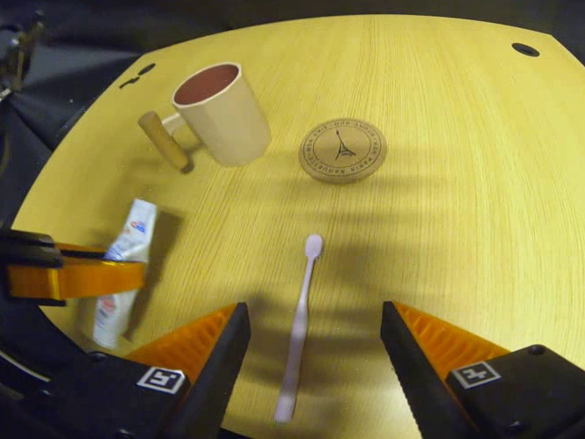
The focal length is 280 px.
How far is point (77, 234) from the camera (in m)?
0.315
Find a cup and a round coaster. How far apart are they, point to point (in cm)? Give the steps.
Cup: pixel (215, 100), depth ≈ 23.4 cm
Round coaster: pixel (344, 149), depth ≈ 28.5 cm
Offset across the image ≈ 12.9 cm
Depth offset = 28.5 - 23.4 = 5.1 cm
Distance = sqrt(offset across the image^2 + depth offset^2) = sqrt(12.9^2 + 5.1^2) = 13.9 cm
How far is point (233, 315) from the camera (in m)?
0.129
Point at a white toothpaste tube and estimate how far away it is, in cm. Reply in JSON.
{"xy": [128, 250], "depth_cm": 19.9}
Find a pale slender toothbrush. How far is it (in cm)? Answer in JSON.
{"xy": [296, 347], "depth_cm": 18.1}
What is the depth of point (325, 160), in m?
0.282
